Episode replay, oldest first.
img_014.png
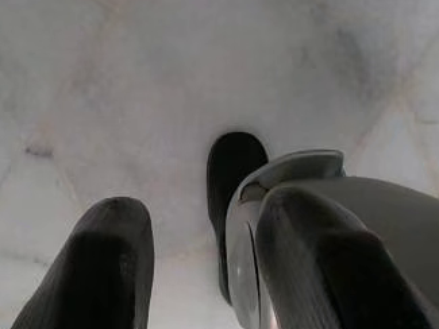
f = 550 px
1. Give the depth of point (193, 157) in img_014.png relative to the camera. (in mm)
644
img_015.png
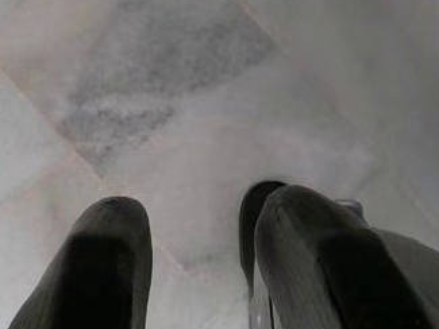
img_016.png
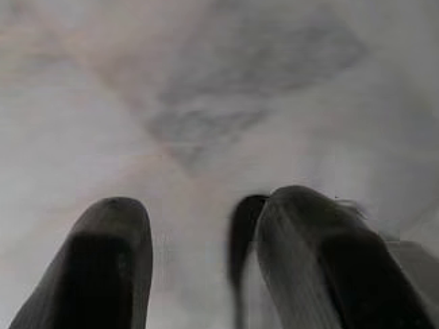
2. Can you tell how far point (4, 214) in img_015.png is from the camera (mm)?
642
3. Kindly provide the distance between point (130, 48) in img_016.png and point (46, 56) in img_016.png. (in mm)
101
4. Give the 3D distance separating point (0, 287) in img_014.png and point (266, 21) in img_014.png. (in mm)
448
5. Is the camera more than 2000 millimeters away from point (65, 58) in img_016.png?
no
